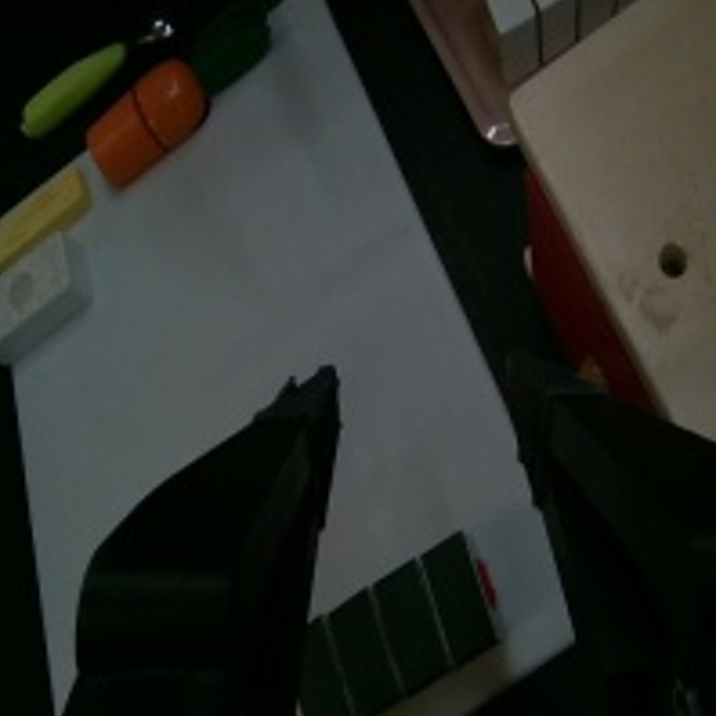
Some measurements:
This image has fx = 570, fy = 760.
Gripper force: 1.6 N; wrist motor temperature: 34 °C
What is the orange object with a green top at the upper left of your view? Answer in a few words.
A toy carrot
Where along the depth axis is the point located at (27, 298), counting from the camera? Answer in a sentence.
The image puts the point located at (27, 298) at a depth of 38 centimeters.
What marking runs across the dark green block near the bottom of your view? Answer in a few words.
Thin pale parallel lines
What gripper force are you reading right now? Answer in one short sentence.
My gripper force reads 1.6 N.
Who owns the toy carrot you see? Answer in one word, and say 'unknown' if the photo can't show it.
Unknown
